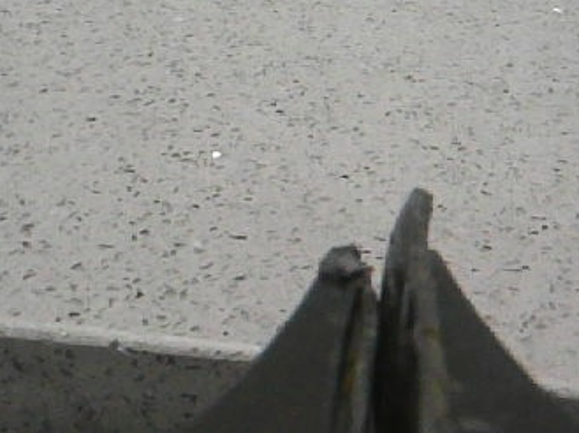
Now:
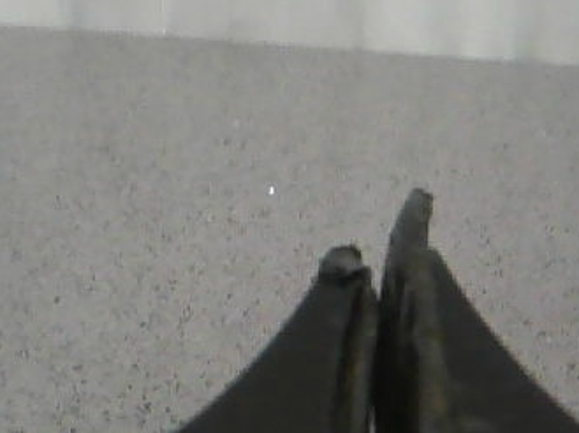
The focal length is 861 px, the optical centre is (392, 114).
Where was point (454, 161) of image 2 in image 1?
out of view
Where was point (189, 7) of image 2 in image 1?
out of view
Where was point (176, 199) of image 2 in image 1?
out of view
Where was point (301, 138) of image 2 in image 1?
out of view
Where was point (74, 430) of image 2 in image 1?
[49, 0]
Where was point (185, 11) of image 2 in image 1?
out of view
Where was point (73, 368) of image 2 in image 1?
out of view
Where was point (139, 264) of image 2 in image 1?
out of view
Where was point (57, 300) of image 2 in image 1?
out of view
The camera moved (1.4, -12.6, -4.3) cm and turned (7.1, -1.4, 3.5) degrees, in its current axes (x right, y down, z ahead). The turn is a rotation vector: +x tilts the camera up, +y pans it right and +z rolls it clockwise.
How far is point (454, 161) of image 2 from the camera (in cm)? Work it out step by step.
In image 1: out of view, so can't triangulate
Depth ≈ 61.1 cm
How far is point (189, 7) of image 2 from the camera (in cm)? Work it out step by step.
In image 1: out of view, so can't triangulate
Depth ≈ 79.9 cm
